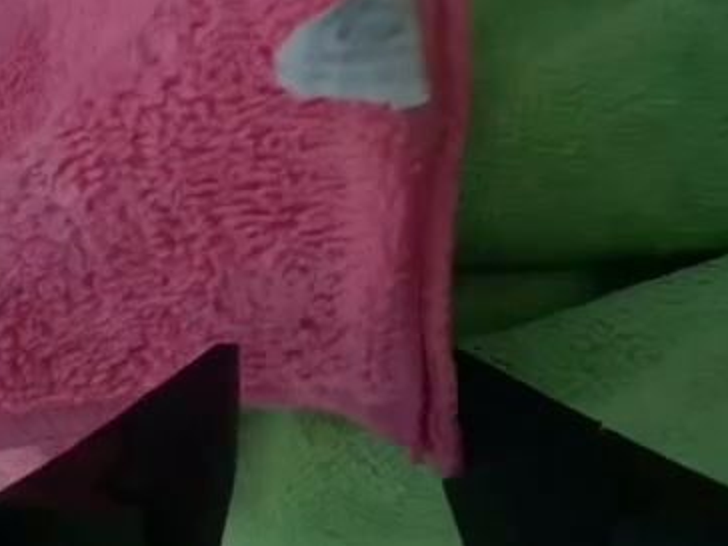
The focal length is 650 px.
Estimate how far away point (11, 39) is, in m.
0.200
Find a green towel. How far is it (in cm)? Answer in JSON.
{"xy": [683, 123], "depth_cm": 9.9}
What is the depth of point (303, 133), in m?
0.107
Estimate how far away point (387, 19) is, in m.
0.095
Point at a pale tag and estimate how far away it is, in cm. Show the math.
Location: (361, 41)
Endpoints: (280, 45), (419, 28)
Span in the image = sqrt((419 - 280)**2 + (45 - 28)**2) = 140 px
Physical span ~ 2.2 cm
Depth = focal length * physical span / span in the image = 650 * 2.2 / 140 = 10.2 cm
